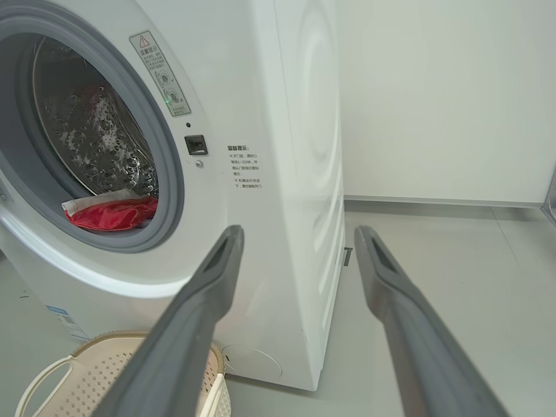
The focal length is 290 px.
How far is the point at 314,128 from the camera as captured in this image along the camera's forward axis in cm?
41.2

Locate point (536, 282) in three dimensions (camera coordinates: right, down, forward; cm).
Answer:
(60.1, 17.1, 61.5)

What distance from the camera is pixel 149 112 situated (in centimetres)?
29.6

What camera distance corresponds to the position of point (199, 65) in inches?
9.80

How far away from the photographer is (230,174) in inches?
11.23

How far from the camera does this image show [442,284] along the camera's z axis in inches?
25.92

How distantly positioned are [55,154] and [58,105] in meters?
0.09

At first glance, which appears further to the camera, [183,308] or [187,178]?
[187,178]

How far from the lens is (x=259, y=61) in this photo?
0.769 feet

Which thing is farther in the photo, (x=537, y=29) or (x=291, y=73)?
(x=537, y=29)

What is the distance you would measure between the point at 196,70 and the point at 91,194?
1.285ft

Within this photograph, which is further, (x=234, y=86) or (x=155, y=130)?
(x=155, y=130)

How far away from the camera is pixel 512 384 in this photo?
1.437ft

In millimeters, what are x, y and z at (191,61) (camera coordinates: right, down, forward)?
(-74, -125, 249)

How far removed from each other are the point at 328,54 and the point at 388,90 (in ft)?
1.08

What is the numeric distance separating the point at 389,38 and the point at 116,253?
75.5 cm

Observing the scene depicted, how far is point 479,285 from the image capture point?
0.64 metres

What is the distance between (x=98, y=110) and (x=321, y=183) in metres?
0.53

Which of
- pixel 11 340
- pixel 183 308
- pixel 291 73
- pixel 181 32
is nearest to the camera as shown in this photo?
pixel 183 308

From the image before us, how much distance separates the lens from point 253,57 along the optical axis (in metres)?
0.23

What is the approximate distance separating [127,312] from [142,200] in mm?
197

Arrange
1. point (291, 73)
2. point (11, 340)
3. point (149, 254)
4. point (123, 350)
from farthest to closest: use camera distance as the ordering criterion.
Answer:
point (11, 340) → point (123, 350) → point (149, 254) → point (291, 73)

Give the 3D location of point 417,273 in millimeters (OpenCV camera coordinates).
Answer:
(353, 163, 701)
